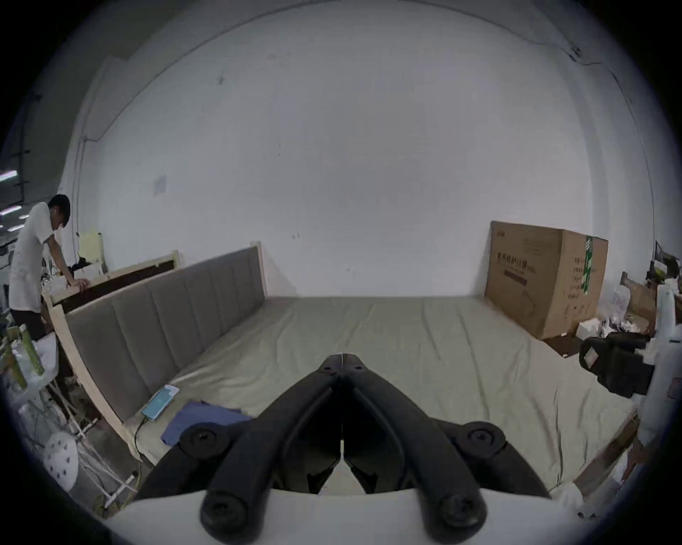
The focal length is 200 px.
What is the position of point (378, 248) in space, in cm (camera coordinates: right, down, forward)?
(22.1, -14.8, 119.3)

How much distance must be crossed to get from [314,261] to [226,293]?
0.576m

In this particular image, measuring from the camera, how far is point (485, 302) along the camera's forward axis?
3.420ft

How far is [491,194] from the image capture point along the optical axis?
99.5cm

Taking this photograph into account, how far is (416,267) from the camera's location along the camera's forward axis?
1.189 m

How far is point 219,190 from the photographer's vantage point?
1222 mm

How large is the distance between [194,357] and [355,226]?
1.071 meters

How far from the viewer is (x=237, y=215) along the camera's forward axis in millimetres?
1255

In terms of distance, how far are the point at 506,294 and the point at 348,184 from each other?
1140mm

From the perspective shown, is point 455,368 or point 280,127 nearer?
point 455,368

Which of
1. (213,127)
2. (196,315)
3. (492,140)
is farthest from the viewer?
(213,127)

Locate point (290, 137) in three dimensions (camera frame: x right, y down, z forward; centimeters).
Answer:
(-32.1, -86.3, 107.2)

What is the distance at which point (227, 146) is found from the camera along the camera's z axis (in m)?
1.128

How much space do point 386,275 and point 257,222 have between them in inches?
35.99

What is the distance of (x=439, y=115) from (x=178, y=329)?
5.723 ft

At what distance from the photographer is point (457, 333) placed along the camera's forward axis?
775mm

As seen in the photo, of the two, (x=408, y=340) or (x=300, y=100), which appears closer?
(x=408, y=340)

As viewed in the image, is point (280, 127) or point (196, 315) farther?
point (280, 127)

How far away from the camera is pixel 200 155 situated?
1.165 metres

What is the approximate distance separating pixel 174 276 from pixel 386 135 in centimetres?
129.2

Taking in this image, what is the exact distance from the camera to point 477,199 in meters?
1.023

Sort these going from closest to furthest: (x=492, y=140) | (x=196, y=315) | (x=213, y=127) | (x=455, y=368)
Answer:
(x=455, y=368) < (x=196, y=315) < (x=492, y=140) < (x=213, y=127)

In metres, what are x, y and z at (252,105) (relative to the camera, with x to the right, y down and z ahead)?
(-0.638, -1.204, 1.021)
